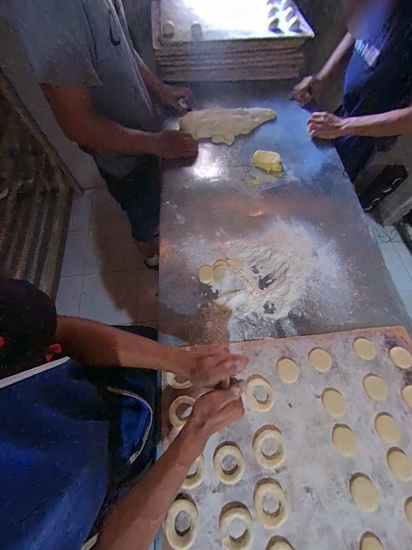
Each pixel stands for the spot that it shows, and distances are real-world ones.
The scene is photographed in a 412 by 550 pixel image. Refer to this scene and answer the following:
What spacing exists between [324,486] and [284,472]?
73 mm

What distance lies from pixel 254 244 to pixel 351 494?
0.555 meters

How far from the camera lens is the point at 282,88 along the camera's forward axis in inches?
43.31

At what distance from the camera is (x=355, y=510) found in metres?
0.380

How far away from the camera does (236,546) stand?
356mm

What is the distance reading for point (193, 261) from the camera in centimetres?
58.7

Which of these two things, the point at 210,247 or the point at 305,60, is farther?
the point at 305,60

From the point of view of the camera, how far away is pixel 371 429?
0.430 meters

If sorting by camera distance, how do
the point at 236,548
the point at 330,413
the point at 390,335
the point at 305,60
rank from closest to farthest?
the point at 236,548 < the point at 330,413 < the point at 390,335 < the point at 305,60

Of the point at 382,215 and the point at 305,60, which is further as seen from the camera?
the point at 382,215

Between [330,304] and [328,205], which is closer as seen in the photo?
[330,304]

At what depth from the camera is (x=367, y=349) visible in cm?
49.4

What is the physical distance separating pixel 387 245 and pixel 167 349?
1973mm

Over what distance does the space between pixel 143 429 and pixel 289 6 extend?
170.5 cm

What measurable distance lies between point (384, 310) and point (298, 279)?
0.229m

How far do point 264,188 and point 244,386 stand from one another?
0.596 m

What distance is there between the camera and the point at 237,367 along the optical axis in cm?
35.5

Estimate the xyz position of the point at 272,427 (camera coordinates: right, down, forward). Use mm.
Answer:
(134, 309, 427)

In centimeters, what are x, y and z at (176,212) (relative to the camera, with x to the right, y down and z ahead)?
(-9.2, -19.6, 66.0)

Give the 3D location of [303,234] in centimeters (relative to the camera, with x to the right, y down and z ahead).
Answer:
(29.0, -12.0, 62.4)

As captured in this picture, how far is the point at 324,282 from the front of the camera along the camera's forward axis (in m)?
0.577

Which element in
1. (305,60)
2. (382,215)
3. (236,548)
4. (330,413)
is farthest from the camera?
(382,215)

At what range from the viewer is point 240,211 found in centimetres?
66.0
